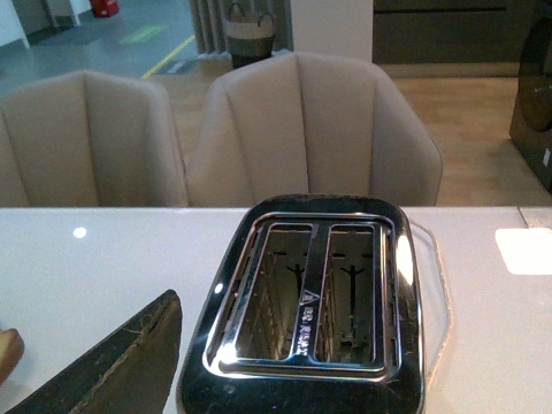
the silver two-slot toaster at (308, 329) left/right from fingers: Left 2.3 cm.
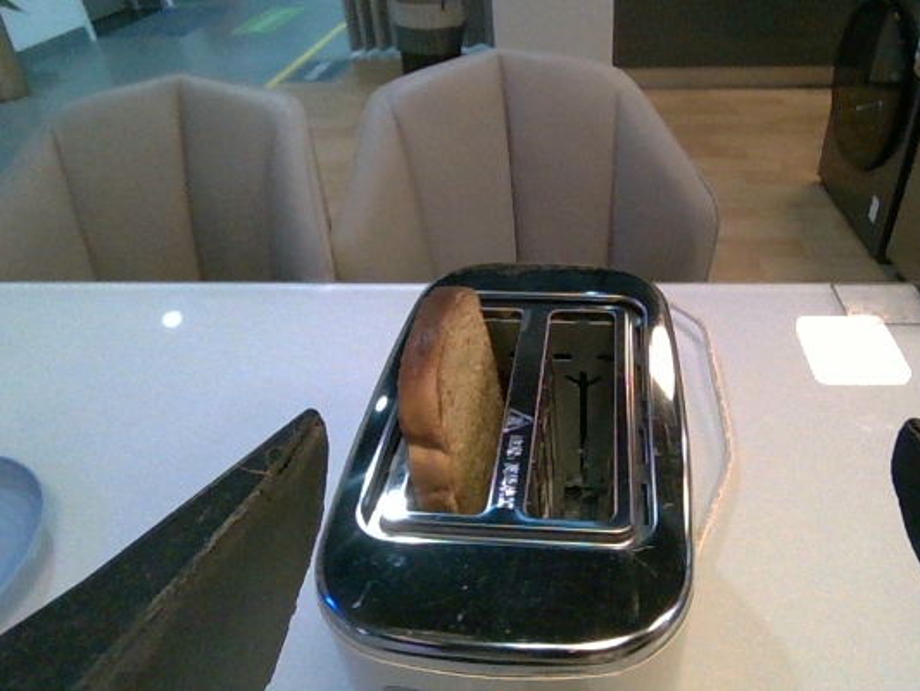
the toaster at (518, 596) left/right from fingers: Left 2.1 cm.
